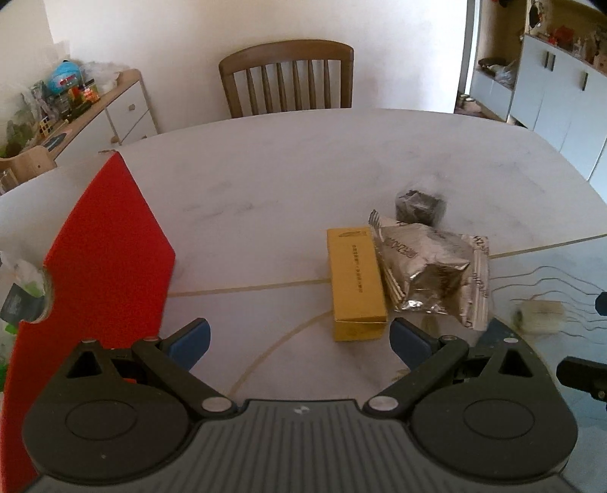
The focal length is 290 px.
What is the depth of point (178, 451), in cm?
4.2
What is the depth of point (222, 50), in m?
0.775
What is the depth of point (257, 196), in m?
0.267
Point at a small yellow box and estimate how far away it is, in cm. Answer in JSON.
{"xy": [359, 300], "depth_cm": 15.4}
